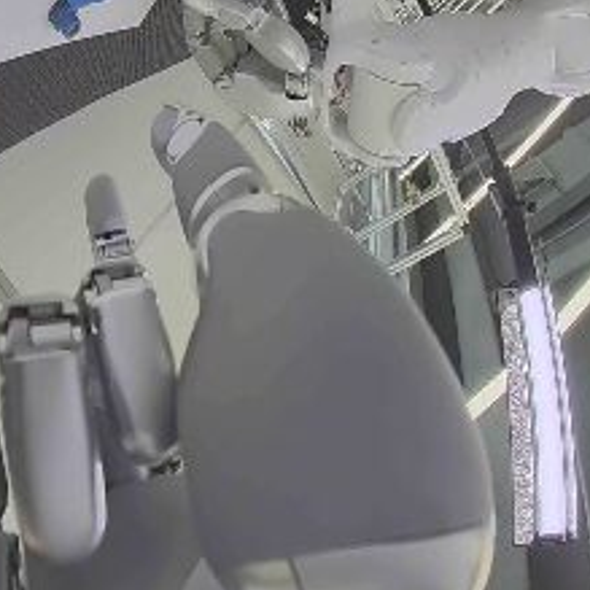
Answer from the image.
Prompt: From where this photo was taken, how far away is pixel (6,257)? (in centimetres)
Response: About 82.1 cm

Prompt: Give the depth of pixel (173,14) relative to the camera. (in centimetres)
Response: About 42.2 cm

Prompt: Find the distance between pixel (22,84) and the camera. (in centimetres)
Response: About 24.3 cm

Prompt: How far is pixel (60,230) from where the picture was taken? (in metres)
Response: About 0.974 m

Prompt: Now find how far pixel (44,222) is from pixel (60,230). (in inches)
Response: About 2.3 in

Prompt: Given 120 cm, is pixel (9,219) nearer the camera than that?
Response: Yes

